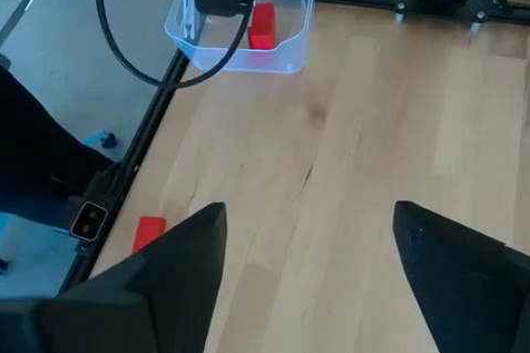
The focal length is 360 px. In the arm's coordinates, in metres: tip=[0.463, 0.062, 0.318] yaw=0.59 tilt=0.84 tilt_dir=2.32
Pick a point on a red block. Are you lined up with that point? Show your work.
Red block: pixel (262, 30)
Where the gripper would land if lowered vertically: (341, 305)
Offset right in the image ≈ -0.085 m
Offset up in the image ≈ 0.353 m
Image right, in the arm's axes = (cos(yaw), sin(yaw)) = (cos(0.59), sin(0.59)) = (0.831, 0.556)
Image up, in the arm's axes = (-sin(yaw), cos(yaw)) = (-0.556, 0.831)
Move = offset right × image right + offset up × image up = -0.085 × (0.831, 0.556) + 0.353 × (-0.556, 0.831) = (-0.267, 0.246) m
Target = tip + move = (0.463, 0.062) + (-0.267, 0.246) = (0.196, 0.308) m
Length of the move = √((-0.267)² + 0.246²) = 0.363 m
Lined up (within 0.02 m)? 0.363 ≥ 0.02, so no
